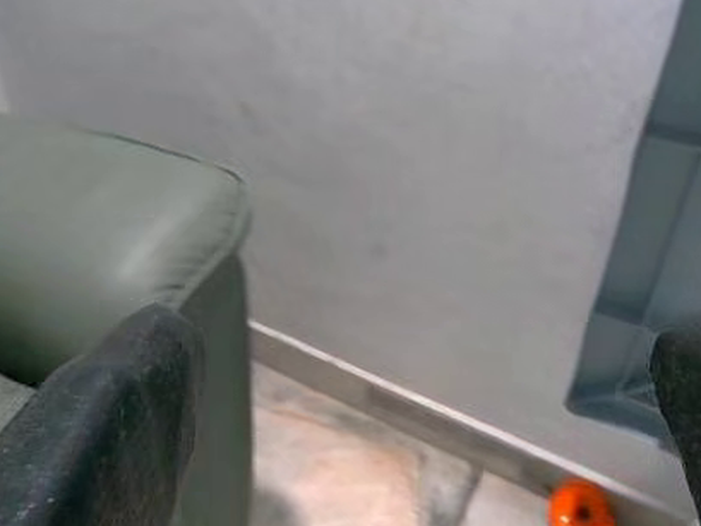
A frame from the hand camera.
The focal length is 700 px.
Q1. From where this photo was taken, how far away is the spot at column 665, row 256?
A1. 0.628 m

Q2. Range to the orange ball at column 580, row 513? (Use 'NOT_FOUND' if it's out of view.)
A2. 0.960 m

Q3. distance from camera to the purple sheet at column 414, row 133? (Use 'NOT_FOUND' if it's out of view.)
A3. NOT_FOUND

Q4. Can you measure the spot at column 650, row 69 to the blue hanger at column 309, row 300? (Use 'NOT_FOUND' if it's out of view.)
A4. NOT_FOUND

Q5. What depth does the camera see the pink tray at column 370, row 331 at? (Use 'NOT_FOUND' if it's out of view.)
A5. NOT_FOUND

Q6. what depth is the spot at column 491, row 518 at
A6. 0.992 m

